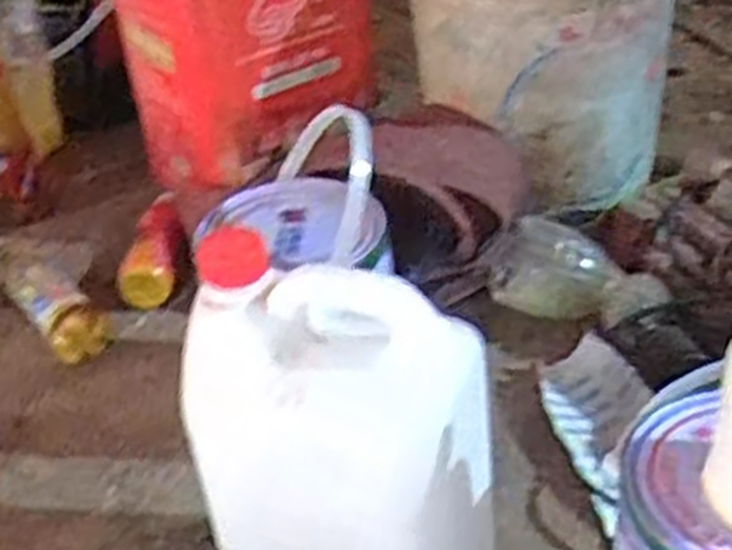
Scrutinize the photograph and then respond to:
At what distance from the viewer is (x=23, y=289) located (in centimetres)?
108.6

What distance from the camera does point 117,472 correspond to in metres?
0.92

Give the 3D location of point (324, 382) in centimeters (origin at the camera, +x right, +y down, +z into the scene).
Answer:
(-2.5, 6.5, 62.2)

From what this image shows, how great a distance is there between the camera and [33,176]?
127.8cm

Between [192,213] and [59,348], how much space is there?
0.24 meters

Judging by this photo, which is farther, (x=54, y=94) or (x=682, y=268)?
(x=54, y=94)

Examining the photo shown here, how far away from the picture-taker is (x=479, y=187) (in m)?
1.13

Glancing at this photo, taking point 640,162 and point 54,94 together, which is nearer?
point 640,162

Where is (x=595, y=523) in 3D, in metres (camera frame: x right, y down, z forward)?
(0.180, 0.194, 0.816)

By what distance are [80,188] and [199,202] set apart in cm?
21.8

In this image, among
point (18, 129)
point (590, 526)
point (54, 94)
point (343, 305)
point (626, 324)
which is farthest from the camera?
point (54, 94)

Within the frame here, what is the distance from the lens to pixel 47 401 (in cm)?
100.5

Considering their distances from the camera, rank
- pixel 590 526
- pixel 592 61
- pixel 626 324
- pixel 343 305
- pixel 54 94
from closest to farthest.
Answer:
pixel 343 305 < pixel 590 526 < pixel 626 324 < pixel 592 61 < pixel 54 94

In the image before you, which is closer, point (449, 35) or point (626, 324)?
point (626, 324)

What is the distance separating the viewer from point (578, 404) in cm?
91.9

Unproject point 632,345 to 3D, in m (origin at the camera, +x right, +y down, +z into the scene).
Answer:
(0.239, 0.063, 0.929)

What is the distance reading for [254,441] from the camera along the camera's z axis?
0.64 m

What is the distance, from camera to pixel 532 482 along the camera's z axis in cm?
87.5

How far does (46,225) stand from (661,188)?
0.78 metres

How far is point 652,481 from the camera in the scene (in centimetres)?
58.4

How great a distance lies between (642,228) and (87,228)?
28.07 inches

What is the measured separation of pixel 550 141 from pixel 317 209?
355mm

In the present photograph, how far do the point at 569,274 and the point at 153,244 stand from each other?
441 millimetres
